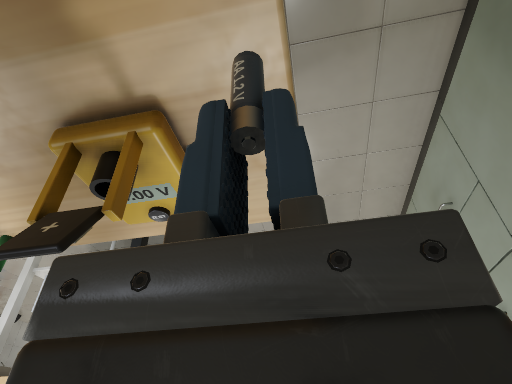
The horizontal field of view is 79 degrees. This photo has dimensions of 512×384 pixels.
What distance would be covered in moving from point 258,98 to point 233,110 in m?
0.011

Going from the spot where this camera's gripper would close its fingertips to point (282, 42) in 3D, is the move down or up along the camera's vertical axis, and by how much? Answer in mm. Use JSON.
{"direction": "up", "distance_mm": 57}

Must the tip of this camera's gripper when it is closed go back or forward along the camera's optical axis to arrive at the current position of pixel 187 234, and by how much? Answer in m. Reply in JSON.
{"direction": "back", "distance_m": 0.049}

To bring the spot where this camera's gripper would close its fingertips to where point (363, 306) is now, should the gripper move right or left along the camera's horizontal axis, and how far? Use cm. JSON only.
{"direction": "right", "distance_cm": 2.0}

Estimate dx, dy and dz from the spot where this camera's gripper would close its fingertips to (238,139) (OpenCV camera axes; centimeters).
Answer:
(-0.5, 0.6, -1.9)

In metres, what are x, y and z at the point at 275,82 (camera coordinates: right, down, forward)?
(0.012, -0.067, 0.189)

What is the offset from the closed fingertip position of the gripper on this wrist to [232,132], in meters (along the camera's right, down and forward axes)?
(-0.007, 0.004, -0.021)

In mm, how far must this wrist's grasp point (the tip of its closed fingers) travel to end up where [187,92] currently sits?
85

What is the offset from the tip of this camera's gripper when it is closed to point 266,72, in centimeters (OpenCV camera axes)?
(0.7, -4.6, 5.4)

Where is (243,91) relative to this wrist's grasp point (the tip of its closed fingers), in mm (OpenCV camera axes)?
(-4, -13, -12)

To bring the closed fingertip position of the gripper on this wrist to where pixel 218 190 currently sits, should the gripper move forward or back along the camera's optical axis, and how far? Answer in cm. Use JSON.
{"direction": "back", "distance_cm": 4.0}

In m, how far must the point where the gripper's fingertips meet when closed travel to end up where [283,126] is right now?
0.032

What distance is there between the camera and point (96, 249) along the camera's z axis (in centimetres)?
221.1

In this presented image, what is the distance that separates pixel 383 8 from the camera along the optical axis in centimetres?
96.4

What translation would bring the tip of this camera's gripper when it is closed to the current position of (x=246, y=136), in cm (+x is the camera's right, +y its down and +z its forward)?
(-0.3, 0.5, -2.0)

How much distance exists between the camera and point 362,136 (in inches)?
54.84

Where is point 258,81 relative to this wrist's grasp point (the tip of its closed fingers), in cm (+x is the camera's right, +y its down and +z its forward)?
(0.2, -1.9, -0.6)

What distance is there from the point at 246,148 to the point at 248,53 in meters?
0.049

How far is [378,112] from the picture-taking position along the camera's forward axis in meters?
1.286
